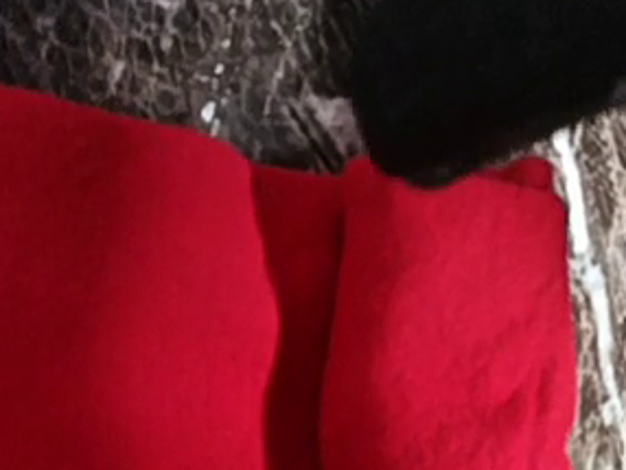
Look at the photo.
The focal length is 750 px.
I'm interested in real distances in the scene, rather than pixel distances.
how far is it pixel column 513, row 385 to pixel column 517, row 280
1.2 cm
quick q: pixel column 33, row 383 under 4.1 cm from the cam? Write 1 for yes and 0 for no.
0
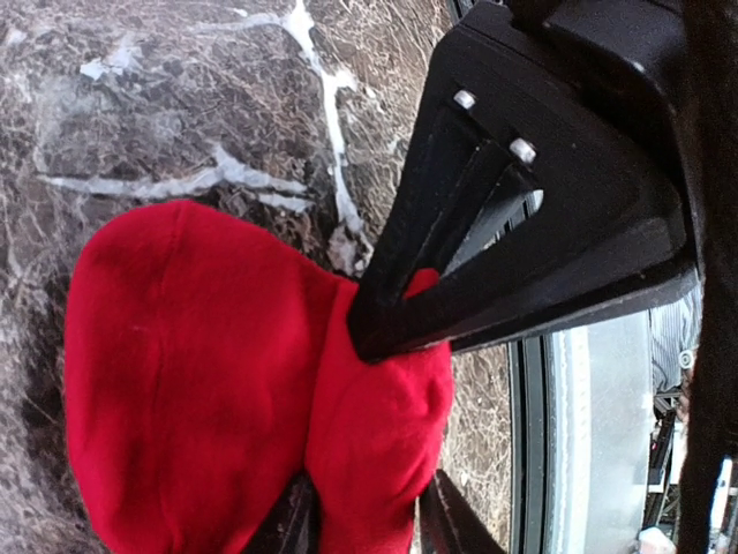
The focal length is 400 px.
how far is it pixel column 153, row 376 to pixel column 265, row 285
3.2 cm
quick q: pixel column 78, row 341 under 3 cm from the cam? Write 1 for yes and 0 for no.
0
